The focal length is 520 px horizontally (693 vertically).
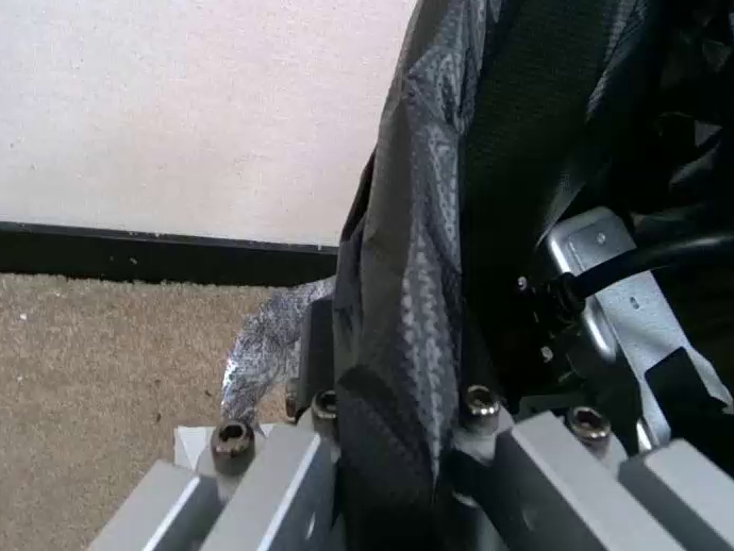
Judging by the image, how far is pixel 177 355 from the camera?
0.58m

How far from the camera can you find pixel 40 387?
1.670ft

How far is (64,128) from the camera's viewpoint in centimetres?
49.9

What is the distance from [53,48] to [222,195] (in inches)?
8.00

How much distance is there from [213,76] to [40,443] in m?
0.32

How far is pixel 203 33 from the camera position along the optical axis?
0.48m

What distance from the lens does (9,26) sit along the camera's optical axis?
435 millimetres

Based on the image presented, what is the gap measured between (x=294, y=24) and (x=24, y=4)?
0.24 metres

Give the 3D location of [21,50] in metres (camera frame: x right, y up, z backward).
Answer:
(-0.318, 0.155, -0.449)

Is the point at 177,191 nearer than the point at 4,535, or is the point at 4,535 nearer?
the point at 4,535

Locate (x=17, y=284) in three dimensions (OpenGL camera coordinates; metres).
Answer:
(-0.395, -0.008, -0.561)

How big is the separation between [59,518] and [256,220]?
0.31 m

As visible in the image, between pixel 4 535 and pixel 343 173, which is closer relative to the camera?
pixel 4 535

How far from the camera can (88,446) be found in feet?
1.63

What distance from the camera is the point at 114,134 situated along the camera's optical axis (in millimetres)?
516

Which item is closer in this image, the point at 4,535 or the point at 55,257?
the point at 4,535

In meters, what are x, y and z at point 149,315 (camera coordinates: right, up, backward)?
(-0.255, -0.035, -0.595)

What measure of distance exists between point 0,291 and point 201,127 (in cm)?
26.7

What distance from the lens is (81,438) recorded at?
1.630 feet

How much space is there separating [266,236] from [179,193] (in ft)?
0.38

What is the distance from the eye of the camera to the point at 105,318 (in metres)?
0.57
